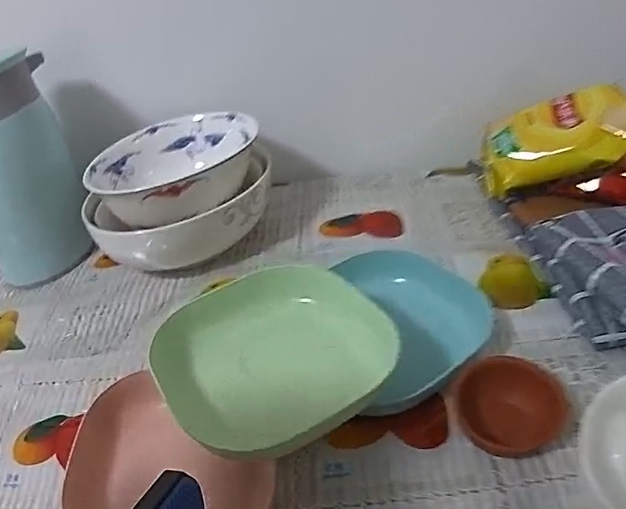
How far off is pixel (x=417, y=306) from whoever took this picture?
Depth: 40.3 cm.

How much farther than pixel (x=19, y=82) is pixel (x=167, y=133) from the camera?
That's about 12.1 cm.

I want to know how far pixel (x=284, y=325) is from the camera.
36.4 cm from the camera.

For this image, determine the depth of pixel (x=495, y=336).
37.9 cm from the camera.

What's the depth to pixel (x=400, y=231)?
It's roughly 51.2 cm from the lens.

